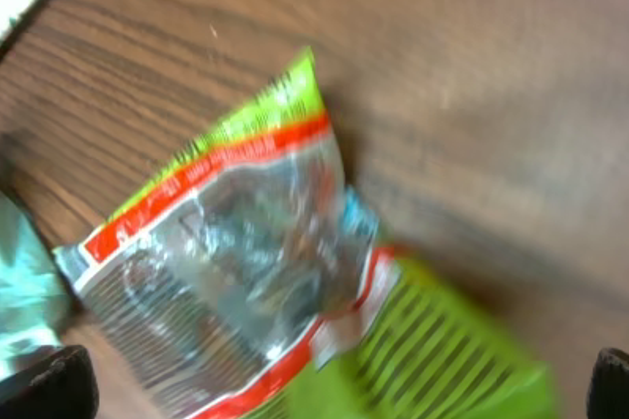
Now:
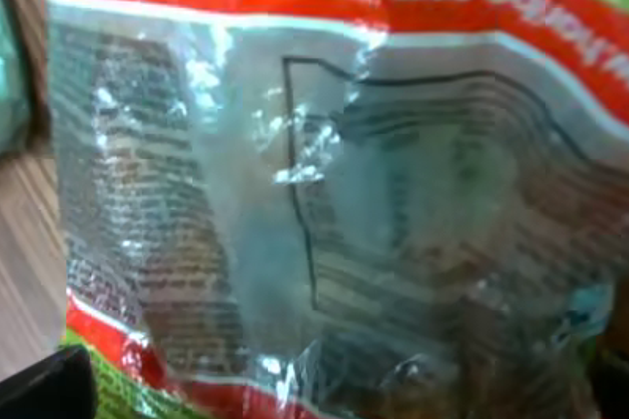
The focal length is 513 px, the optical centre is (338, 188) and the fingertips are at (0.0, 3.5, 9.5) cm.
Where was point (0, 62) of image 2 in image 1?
[51, 275]
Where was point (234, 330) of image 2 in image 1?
[246, 344]
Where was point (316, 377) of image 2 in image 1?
[290, 326]
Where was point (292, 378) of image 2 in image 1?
[284, 339]
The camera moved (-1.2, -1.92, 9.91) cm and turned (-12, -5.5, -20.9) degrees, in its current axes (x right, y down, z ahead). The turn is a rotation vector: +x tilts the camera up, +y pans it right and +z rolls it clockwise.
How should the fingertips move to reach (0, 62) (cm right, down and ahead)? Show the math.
In image 1: (51, 275)
Lens distortion: small
With the camera's turn undone = (51, 275) rotated by (12, 5.5, 20.9) degrees = (118, 73)
Parallax in x = 118 - 0 = 118 px
Pixels from centre = 118 - 338 = -220 px
Depth = (focal length · move right - pixels from centre · move ahead) / parallax = (513 · (-1.2) - (-220) · 9.91) / 118 = (-615.6 - (-2180.2)) / 118 = 1564.6 / 118 = 13.3 cm
Right of the camera = (x - centre x) · depth / focal length = (0 - 338) · 13.3 / 513 = -8.8 cm
Down from the camera = (y - centre y) · depth / focal length = (62 - 188) · 13.3 / 513 = -3.3 cm
From the fingertips = (right, down, depth) - fingertips = (-8.8, -3.3, 13.3) - (0.0, 3.5, 9.5) = (-8.8, -6.8, 3.8) cm
If I closed now, would that point be between the fingertips? no
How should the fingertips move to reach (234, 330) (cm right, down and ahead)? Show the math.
In image 1: (246, 344)
Lens distortion: small
With the camera's turn undone = (246, 344) rotated by (12, 5.5, 20.9) degrees = (269, 201)
Parallax in y = 201 - 330 = -129 px
Pixels from centre = 201 - 188 = 13 px
Depth = (focal length · move down - pixels from centre · move ahead) / parallax = (513 · (-1.92) - 13 · 9.91) / (-129) = (-984.96 - 128.83) / (-129) = -1113.79 / (-129) = 8.6 cm
Right of the camera = (x - centre x) · depth / focal length = (234 - 338) · 8.6 / 513 = -1.7 cm
Down from the camera = (y - centre y) · depth / focal length = (330 - 188) · 8.6 / 513 = 2.4 cm
From the fingertips = (right, down, depth) - fingertips = (-1.7, 2.4, 8.6) - (0.0, 3.5, 9.5) = (-1.7, -1.1, -0.9) cm
If I closed now, would that point be between the fingertips? maybe
